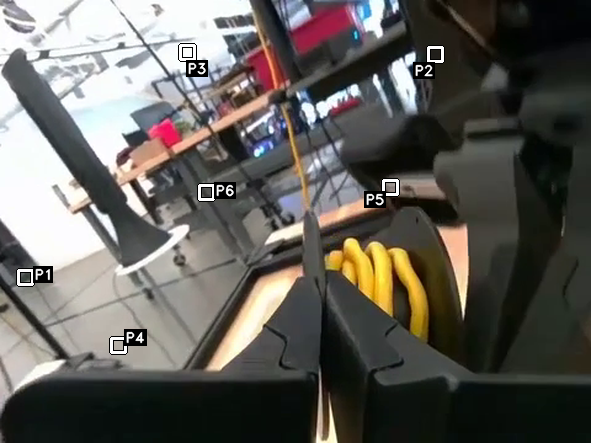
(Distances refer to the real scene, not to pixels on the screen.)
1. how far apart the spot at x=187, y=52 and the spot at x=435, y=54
Around 5.40 m.
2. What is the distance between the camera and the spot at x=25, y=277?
Around 4.82 m.
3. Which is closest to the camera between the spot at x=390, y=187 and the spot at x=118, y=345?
The spot at x=390, y=187.
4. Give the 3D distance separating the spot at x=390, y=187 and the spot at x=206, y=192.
Around 2.46 m.
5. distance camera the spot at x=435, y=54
Around 0.46 m.
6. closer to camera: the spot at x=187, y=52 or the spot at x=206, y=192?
The spot at x=206, y=192.
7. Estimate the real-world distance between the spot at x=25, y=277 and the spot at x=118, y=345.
Around 2.98 m.
